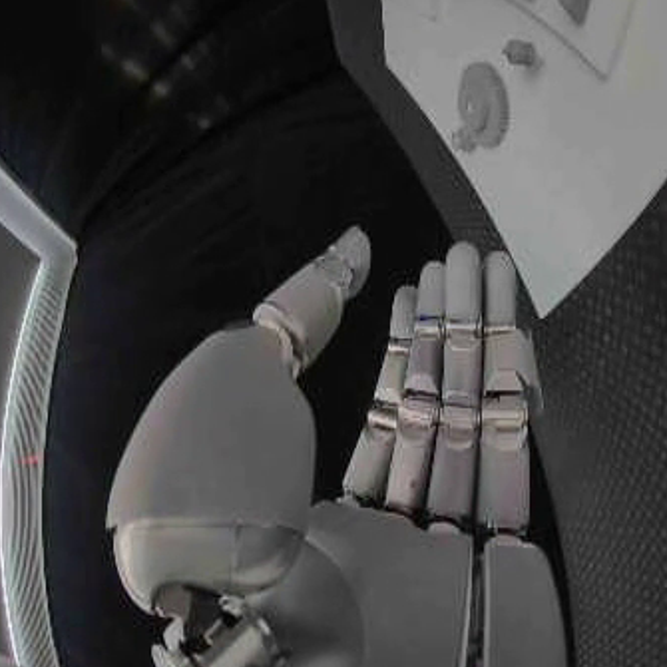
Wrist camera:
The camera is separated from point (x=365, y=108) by 101.6 centimetres.
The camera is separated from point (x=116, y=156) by 106.9 centimetres.
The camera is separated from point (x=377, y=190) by 87.6 centimetres.
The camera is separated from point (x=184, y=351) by 84.9 centimetres.
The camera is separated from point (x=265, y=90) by 110.5 centimetres.
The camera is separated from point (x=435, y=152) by 31.9 centimetres.
